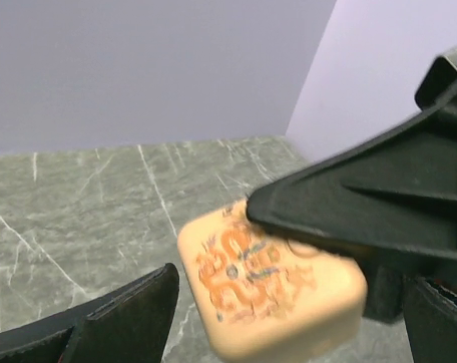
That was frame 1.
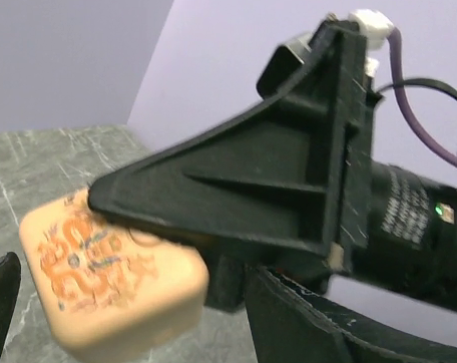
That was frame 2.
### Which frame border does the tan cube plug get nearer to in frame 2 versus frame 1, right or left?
Left

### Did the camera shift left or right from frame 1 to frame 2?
Right

